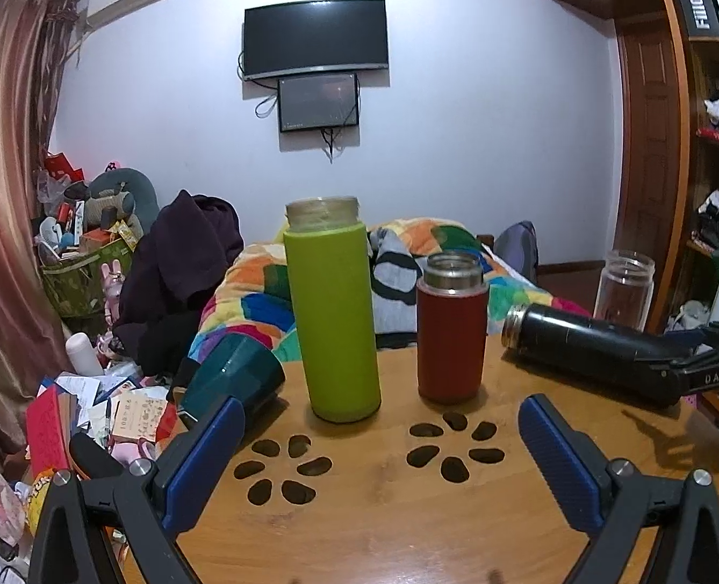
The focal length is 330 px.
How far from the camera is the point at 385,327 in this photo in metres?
0.484

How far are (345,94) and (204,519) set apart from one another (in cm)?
169.2

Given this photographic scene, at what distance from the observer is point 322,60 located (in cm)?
134.1

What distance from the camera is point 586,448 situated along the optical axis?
6.7cm

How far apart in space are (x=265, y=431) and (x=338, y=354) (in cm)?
10.0

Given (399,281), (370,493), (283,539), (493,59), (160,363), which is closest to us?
(283,539)

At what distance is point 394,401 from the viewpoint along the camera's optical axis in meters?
0.288

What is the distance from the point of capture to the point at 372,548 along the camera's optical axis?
0.503ft

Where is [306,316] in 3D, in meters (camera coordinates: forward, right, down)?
(0.237, -0.038, 0.017)

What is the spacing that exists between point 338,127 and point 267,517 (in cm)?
169.4

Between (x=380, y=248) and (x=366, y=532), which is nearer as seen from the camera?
(x=366, y=532)

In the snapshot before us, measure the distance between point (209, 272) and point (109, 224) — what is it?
1046mm

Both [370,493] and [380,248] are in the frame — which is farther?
[380,248]

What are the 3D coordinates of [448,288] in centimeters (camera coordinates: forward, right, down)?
(24.0, 6.7, -0.3)

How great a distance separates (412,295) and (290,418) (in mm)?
346

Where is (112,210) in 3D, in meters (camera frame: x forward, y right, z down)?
(1.323, -1.290, -0.428)

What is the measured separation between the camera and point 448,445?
0.228m

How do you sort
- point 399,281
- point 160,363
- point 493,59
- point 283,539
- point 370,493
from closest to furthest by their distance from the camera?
point 283,539 → point 370,493 → point 399,281 → point 160,363 → point 493,59

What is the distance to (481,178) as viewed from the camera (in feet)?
5.710

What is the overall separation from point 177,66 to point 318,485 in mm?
1991

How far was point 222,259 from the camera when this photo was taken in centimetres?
86.9

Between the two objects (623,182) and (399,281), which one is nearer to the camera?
(399,281)

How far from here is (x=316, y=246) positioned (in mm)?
214
